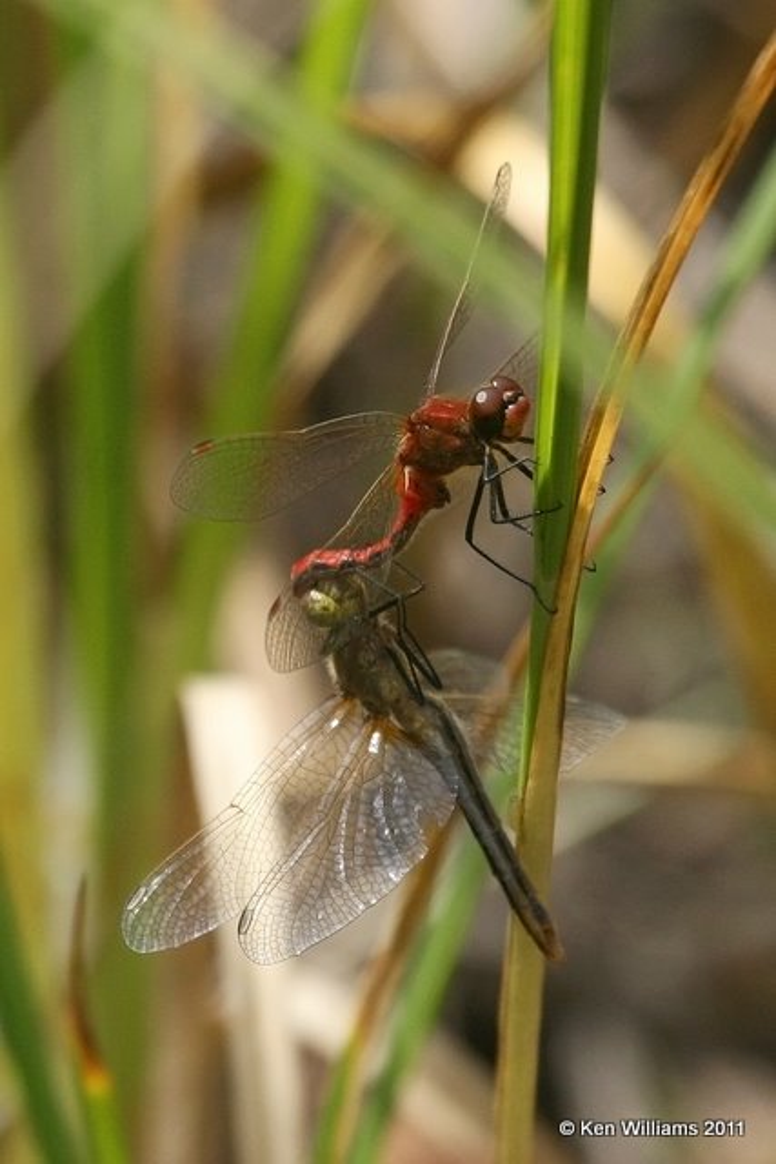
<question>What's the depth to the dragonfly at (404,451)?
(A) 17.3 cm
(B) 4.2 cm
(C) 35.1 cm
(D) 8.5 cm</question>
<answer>(A)</answer>
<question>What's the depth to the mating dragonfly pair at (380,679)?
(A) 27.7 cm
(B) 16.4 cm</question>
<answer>(B)</answer>
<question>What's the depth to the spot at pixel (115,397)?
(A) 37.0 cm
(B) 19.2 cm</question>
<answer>(B)</answer>
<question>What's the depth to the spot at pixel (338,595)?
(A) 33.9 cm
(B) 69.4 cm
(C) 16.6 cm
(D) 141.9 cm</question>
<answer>(C)</answer>
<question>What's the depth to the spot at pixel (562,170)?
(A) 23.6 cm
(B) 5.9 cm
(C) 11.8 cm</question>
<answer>(C)</answer>
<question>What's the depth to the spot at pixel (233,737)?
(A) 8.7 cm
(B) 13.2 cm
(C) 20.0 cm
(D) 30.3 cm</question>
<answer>(C)</answer>
